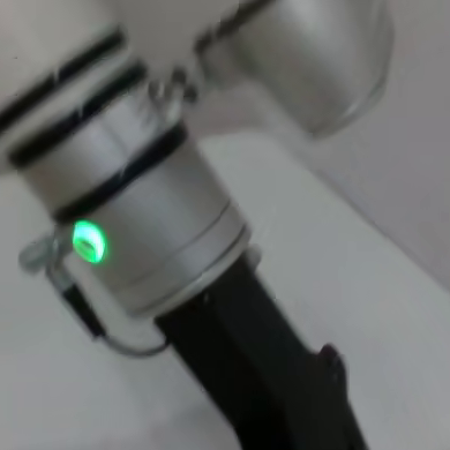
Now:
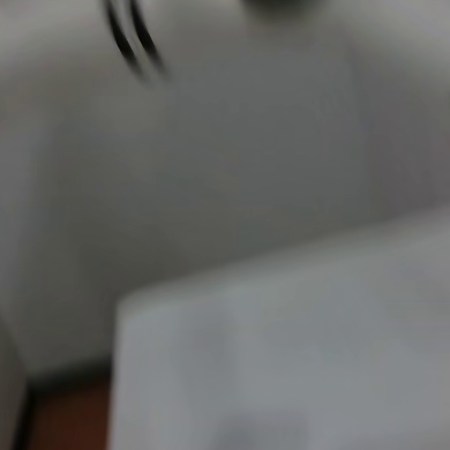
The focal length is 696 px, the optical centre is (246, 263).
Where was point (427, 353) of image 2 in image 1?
[76, 359]
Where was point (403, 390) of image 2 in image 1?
[40, 405]
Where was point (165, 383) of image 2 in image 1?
out of view
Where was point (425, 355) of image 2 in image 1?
[73, 362]
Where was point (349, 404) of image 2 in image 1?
out of view
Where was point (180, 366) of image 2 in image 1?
out of view
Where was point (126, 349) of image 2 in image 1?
out of view
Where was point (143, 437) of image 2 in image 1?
out of view
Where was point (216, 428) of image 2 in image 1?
out of view
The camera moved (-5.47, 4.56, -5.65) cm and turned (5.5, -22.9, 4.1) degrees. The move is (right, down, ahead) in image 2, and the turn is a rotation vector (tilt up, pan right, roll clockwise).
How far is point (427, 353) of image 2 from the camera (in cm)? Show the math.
Same point in image 1: (76, 359)
Lens distortion: small
Without the rotation = (76, 359) rotated by (-5.5, 22.9, -4.1) degrees = (368, 429)
Disparity in y = 429 - 353 = 76 px
Pixels from centre = 429 - 263 = 166 px
Depth = (focal length * move down - pixels from centre * move ahead) / disparity = (696 * 4.56 - 166 * (-5.65)) / 76 = (3173.76 - (-937.9)) / 76 = 4111.66 / 76 = 54.1 cm
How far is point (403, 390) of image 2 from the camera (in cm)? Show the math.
Same point in image 1: (40, 405)
Lens distortion: small
Without the rotation = (40, 405) rotated by (-5.5, 22.9, -4.1) degrees = (336, 475)
Disparity in y = 475 - 390 = 85 px
Pixels from centre = 475 - 263 = 212 px
Depth = (focal length * move down - pixels from centre * move ahead) / disparity = (696 * 4.56 - 212 * (-5.65)) / 85 = (3173.76 - (-1197.8)) / 85 = 4371.56 / 85 = 51.4 cm
